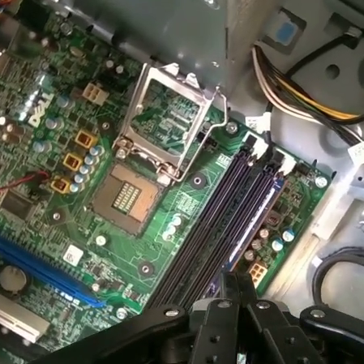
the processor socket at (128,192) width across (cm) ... 3.9
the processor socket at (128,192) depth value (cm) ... 22.6
